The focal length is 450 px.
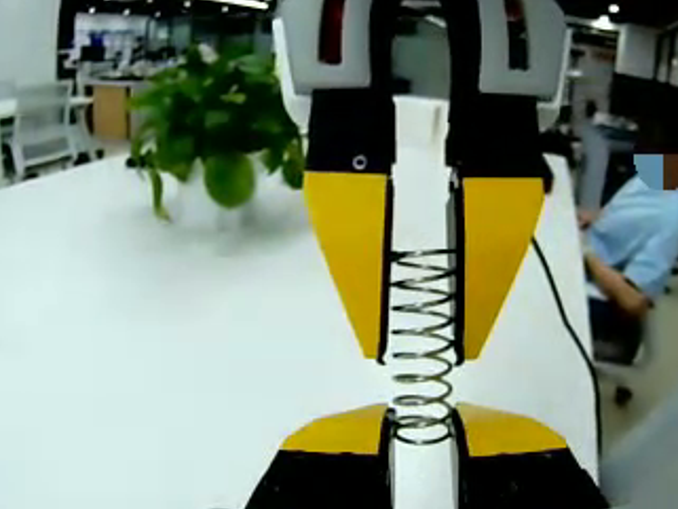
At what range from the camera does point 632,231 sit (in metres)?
0.920

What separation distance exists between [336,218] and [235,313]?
423mm

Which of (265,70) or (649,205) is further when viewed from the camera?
(649,205)

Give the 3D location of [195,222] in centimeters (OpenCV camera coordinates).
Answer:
(-24.0, -4.7, 71.9)

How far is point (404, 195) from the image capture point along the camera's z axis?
0.961 meters

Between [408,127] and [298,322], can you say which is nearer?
[298,322]

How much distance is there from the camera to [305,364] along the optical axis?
1.423 feet

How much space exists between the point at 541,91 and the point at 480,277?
5.3 centimetres

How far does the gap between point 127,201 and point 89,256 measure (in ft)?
0.836

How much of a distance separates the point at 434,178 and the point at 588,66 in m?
5.162

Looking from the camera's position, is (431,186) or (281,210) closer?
(281,210)

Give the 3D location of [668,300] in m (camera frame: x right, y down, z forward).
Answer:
(1.785, 0.318, 1.979)

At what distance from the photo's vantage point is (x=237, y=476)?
0.304 metres

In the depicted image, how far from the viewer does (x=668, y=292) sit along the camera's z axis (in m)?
2.059

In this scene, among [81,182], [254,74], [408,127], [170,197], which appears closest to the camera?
[254,74]

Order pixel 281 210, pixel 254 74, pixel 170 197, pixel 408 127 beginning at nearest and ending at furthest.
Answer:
pixel 254 74 < pixel 170 197 < pixel 281 210 < pixel 408 127

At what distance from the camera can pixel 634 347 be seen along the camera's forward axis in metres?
0.943

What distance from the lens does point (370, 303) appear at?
11.1cm

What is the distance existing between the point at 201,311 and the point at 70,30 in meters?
6.259

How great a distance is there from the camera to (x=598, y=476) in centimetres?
29.8

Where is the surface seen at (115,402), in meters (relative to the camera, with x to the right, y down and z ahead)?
(-0.207, 0.138, 0.357)

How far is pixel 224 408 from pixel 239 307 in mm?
169

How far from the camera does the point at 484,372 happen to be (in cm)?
42.1
